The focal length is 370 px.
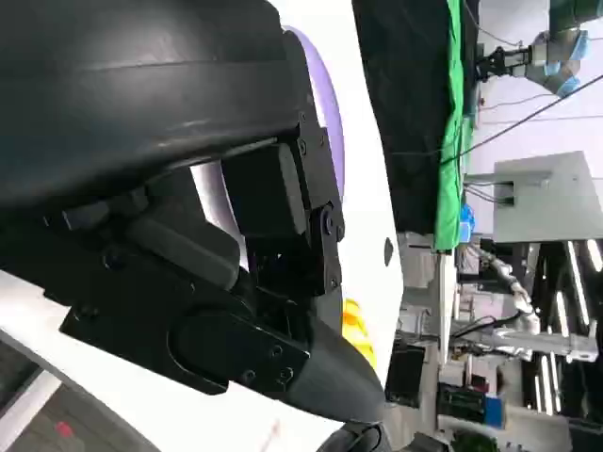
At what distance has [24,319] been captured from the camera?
0.144 meters

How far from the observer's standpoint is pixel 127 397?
7.31 inches

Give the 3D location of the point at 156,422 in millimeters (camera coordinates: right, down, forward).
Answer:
(-82, 108, 202)

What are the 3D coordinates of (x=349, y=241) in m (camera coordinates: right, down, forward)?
(0.055, 0.018, 0.483)

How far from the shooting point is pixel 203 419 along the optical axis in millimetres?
238

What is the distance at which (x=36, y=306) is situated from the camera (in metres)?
0.149

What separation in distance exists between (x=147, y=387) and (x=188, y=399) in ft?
0.124

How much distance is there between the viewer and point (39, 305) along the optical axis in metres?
0.150

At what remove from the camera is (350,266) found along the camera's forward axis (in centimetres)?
49.6

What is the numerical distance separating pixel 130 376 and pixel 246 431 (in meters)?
0.131

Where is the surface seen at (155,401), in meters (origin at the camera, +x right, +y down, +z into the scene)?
(-0.083, 0.096, 0.202)

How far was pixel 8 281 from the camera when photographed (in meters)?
0.142

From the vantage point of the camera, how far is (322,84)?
36.4cm

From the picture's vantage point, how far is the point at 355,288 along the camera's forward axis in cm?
52.0
